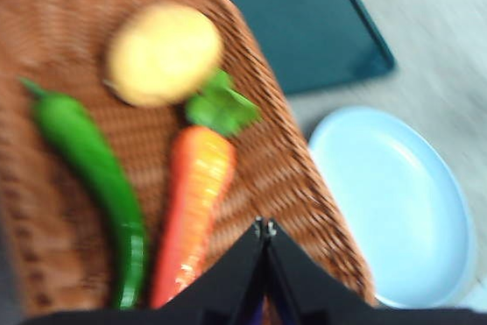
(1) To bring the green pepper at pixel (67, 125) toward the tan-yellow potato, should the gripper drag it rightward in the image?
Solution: yes
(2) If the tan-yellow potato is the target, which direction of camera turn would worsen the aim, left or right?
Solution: right
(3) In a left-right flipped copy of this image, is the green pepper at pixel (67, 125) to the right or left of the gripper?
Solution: right
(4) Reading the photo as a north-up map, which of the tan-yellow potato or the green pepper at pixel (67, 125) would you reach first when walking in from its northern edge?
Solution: the tan-yellow potato
